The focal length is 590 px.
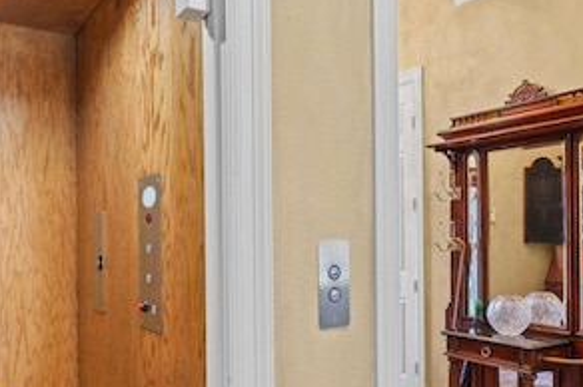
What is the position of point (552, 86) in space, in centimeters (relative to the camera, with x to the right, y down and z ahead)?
(146, -58, 345)

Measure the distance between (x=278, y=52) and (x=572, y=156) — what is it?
2.45m

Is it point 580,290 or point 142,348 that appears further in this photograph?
point 580,290

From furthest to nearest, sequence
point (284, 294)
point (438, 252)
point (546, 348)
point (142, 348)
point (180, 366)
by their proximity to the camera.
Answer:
point (438, 252) → point (546, 348) → point (142, 348) → point (180, 366) → point (284, 294)

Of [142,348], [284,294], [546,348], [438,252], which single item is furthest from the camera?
[438,252]

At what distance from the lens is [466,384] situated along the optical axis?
342 cm

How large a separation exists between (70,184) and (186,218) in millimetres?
1195

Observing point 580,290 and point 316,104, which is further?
point 580,290

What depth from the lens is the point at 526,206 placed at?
3364mm

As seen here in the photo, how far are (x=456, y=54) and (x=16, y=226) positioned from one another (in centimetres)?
296

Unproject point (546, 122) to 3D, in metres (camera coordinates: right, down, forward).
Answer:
(1.34, -0.36, 3.22)

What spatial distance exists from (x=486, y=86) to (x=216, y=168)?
9.84 feet

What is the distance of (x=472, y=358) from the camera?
10.8ft

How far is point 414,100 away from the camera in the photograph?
4.29m

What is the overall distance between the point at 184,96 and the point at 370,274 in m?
0.61

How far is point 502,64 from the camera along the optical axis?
3.73m

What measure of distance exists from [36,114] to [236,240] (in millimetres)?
1571

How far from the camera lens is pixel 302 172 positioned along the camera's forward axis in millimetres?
1235

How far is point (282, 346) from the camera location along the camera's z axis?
3.84ft

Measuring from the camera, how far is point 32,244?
2.31 m

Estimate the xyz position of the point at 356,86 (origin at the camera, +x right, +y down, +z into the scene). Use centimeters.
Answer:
(14, -23, 133)

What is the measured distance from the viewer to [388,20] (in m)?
1.37

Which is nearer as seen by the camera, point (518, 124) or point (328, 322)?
point (328, 322)
